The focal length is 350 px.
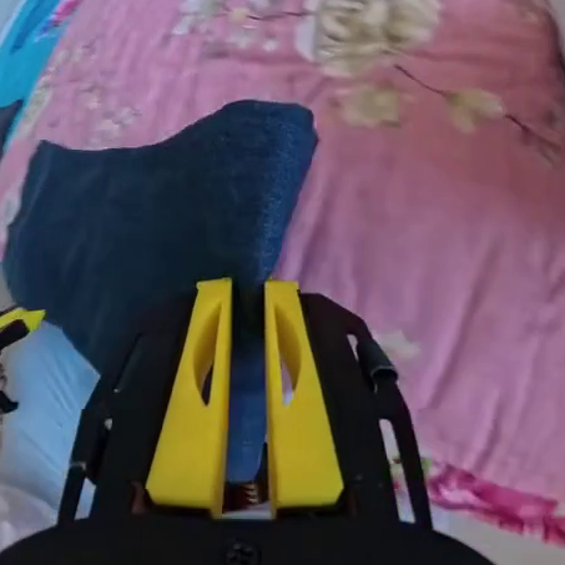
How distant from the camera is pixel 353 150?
37.3cm

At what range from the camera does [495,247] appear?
30.0 cm

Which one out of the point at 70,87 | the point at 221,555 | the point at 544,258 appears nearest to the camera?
the point at 221,555

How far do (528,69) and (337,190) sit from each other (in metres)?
0.27

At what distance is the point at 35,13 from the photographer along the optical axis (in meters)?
1.05

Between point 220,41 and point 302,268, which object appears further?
point 220,41

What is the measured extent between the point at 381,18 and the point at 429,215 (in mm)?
296

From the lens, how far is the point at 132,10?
2.092 feet

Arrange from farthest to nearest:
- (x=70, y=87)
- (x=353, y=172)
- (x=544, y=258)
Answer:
(x=70, y=87), (x=353, y=172), (x=544, y=258)

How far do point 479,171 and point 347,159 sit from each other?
0.467 ft

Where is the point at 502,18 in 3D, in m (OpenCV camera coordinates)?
(0.284, -0.325, 0.316)

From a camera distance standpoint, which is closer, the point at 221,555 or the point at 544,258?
the point at 221,555

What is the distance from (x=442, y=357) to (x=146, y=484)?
1.034 ft

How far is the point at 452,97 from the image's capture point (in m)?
0.33

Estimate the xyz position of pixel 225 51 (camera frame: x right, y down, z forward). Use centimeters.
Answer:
(-8.6, -37.7, 49.5)

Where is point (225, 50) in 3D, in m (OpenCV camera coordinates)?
(-0.086, -0.381, 0.496)

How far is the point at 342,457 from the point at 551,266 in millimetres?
326

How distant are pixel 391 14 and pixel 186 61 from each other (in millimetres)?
347

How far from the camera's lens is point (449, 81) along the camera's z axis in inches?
13.25

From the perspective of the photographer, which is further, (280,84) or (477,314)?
(280,84)

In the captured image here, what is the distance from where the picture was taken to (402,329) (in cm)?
33.3

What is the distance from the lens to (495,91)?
1.025 feet

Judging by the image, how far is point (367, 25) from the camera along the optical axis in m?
0.40
